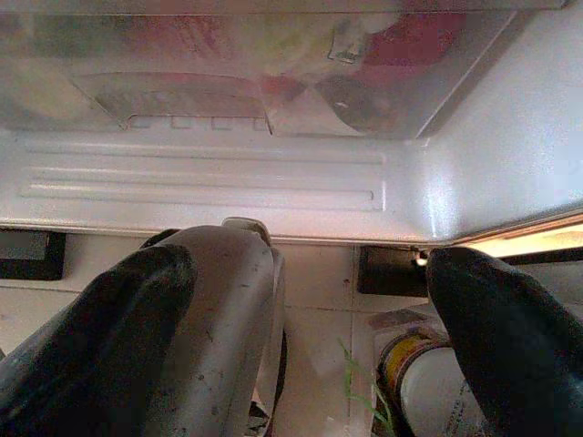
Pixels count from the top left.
Tell me if the spot at pixel <61, 293> is nearer to the camera than 29cm.
nope
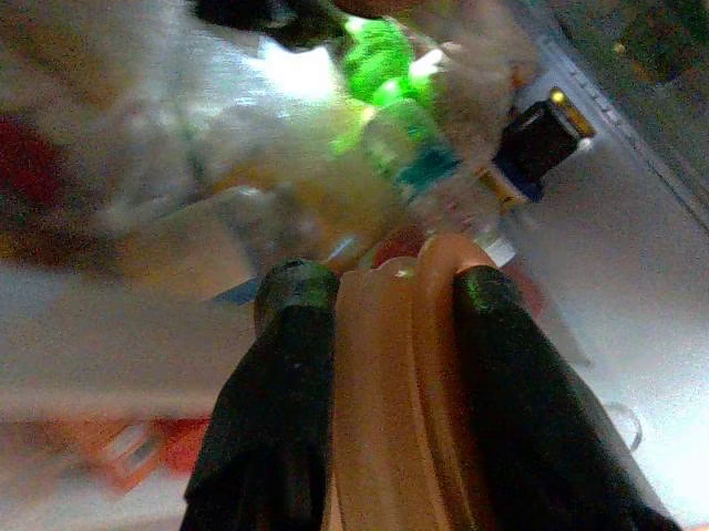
Tell me if the orange container seen at <394, 376> is nearer to the camera than 3cm.
nope
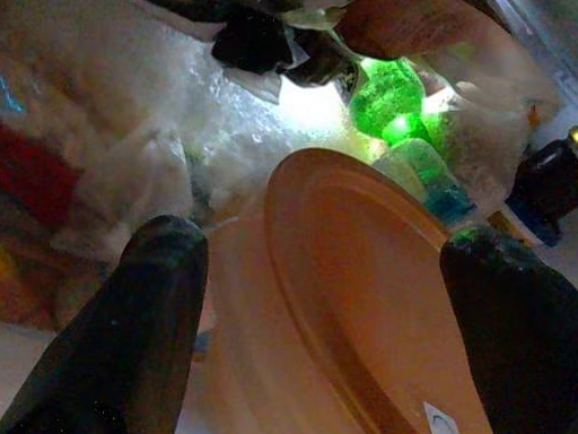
Tell me if the spot at pixel <533, 170> is nearer to the camera than 77cm.
yep
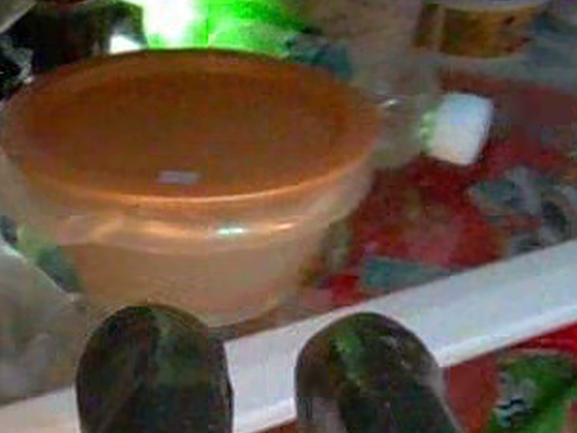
Tell me if the orange-lidded tub seen at <188, 174> is nearer to the camera than 9cm.
nope
